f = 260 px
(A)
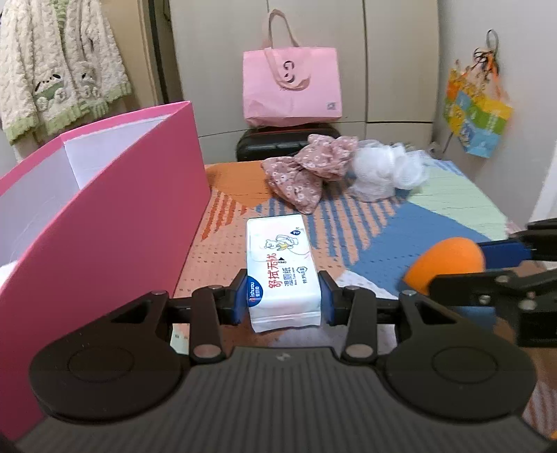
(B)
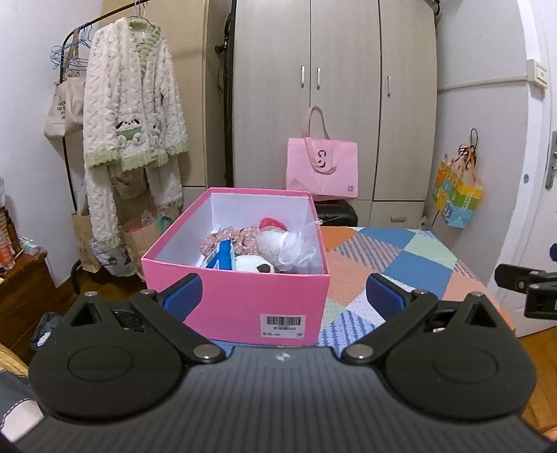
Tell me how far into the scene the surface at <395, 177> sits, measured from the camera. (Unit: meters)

1.252

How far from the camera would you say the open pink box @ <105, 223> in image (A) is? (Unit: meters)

0.102

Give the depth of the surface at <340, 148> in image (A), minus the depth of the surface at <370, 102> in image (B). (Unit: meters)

-0.878

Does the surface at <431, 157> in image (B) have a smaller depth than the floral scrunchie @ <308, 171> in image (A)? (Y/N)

N

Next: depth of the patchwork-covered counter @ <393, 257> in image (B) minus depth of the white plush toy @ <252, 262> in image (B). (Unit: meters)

0.155

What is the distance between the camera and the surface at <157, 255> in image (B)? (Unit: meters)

0.284

